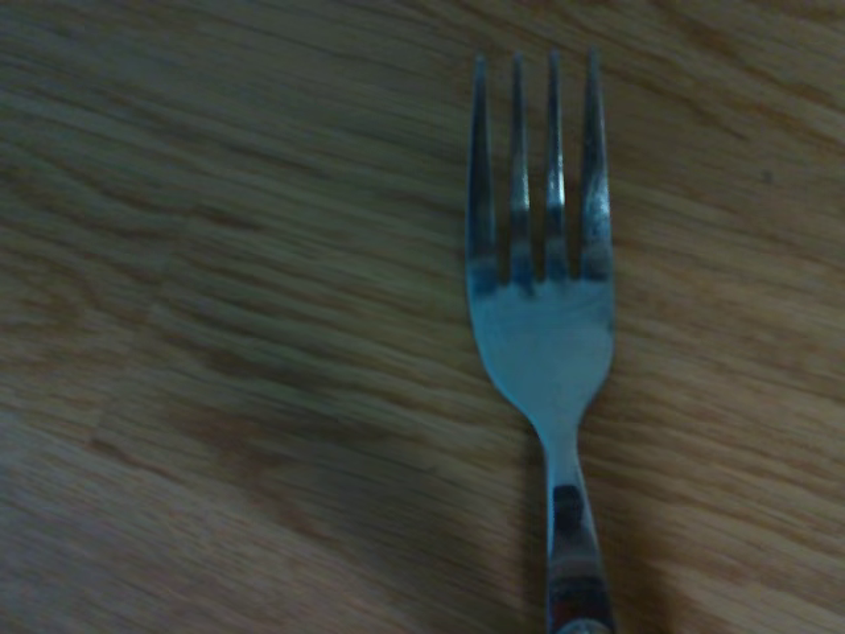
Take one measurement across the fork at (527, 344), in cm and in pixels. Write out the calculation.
Physical size: about 2.5 cm
Endpoints: (478, 346), (613, 341)
Size in pixels = sqrt((613 - 478)^2 + (346 - 341)^2) = 135 px
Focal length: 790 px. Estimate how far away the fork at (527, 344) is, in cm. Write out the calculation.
Depth = focal length * physical size / size in pixels = 790 * 2.5 / 135 = 14.6 cm
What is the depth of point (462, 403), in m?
0.15
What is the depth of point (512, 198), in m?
0.15
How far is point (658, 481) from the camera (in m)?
0.15
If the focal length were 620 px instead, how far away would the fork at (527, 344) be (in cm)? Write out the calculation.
Depth = focal length * physical size / size in pixels = 620 * 2.5 / 135 = 11.5 cm
